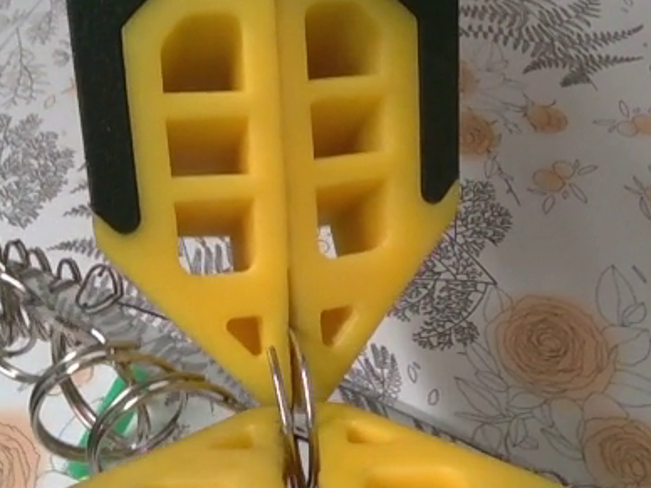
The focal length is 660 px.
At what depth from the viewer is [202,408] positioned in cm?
22.2

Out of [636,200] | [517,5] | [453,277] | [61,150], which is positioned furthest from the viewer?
[517,5]

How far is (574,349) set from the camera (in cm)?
23.5

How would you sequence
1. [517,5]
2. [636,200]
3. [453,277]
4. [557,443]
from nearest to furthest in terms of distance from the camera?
[557,443], [453,277], [636,200], [517,5]

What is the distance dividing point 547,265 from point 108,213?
0.206 meters

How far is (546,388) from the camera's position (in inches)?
8.92

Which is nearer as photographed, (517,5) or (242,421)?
(242,421)

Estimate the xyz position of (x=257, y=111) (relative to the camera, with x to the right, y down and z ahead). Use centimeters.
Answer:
(-0.9, -1.8, 8.5)

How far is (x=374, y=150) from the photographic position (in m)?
0.096

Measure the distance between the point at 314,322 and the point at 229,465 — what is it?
0.026 m

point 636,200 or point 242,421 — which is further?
point 636,200

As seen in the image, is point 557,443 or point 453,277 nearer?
point 557,443

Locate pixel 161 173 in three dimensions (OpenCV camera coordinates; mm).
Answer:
(-21, -9, 84)

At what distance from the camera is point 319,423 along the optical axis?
86 millimetres

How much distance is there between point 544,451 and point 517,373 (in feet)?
0.087

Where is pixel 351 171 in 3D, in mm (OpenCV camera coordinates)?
(4, -10, 92)

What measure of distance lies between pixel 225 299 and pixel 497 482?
0.133 ft

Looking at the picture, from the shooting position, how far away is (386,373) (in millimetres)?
230

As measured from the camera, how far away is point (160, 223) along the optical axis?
0.085 meters

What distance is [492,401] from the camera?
0.224m

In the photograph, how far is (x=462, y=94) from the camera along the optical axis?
31.4cm

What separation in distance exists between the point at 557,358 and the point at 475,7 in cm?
21.0
